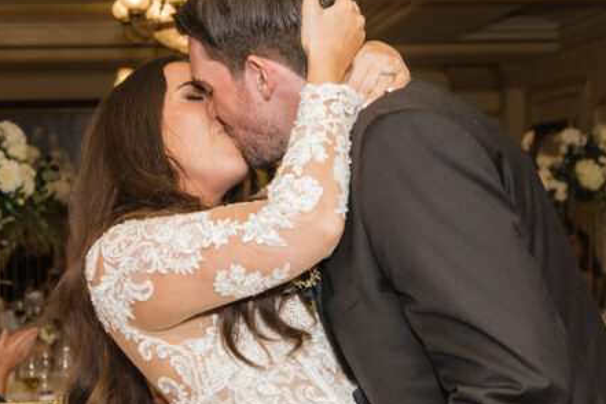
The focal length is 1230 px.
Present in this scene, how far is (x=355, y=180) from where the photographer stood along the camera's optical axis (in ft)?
4.97

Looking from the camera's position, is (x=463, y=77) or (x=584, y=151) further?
(x=463, y=77)

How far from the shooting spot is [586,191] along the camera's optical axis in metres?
7.87

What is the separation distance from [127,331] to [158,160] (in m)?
0.34

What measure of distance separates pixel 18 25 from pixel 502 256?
12.1m

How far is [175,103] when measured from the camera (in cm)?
203

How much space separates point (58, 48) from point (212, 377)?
38.9 feet

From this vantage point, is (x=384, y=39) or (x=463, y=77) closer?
(x=384, y=39)

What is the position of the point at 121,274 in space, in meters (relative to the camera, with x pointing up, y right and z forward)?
(-0.10, -0.26, 1.74)

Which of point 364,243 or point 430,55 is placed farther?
point 430,55

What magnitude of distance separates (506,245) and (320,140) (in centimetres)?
29

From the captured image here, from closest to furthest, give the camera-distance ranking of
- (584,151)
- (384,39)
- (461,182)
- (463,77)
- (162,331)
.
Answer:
(461,182), (162,331), (584,151), (384,39), (463,77)

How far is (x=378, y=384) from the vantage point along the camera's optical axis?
158 cm

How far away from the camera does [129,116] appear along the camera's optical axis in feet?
6.66

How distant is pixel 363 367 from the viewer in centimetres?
159

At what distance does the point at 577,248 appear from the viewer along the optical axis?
33.2 ft

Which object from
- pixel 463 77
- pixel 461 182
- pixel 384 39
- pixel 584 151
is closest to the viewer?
pixel 461 182

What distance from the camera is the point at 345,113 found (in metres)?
1.59

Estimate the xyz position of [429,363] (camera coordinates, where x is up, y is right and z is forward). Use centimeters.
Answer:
(-20, 16, 157)

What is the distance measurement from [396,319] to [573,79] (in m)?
12.1

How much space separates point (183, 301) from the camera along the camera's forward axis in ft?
5.50

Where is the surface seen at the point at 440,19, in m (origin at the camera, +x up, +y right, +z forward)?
(1.76, 1.32, 12.09)

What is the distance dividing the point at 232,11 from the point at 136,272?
39 cm
